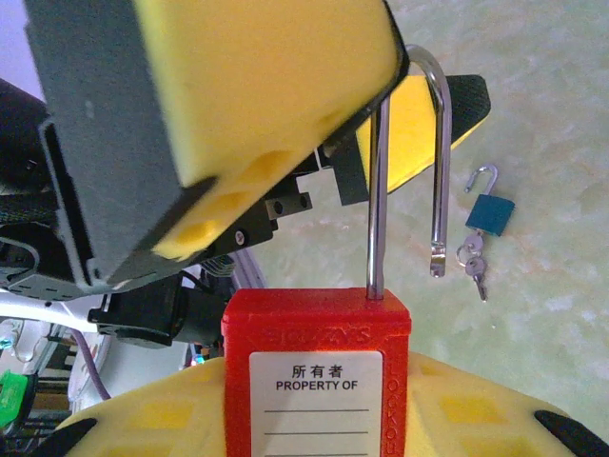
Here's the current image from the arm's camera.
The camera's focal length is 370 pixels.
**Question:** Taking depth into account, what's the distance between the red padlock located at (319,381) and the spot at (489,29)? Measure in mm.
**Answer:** around 342 mm

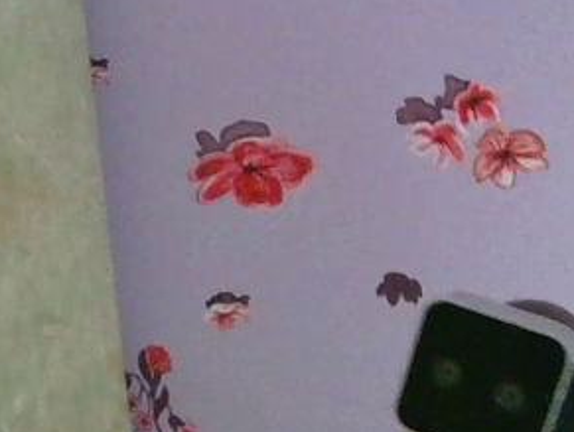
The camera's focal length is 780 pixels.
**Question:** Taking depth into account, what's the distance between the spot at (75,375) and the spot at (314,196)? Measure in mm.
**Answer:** around 305 mm

